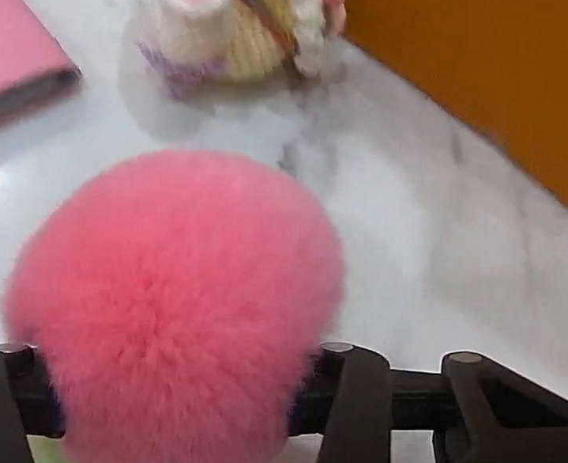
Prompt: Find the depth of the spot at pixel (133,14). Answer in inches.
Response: Approximately 9.6 inches.

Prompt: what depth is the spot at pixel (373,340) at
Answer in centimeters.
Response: Approximately 19.9 centimeters.

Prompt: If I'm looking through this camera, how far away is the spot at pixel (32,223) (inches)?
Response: Approximately 7.3 inches.

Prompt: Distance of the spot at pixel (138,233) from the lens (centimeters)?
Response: Approximately 11.1 centimeters.

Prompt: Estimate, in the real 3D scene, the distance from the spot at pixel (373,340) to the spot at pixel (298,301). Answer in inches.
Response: Approximately 3.6 inches.

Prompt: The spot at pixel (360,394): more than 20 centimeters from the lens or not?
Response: No.

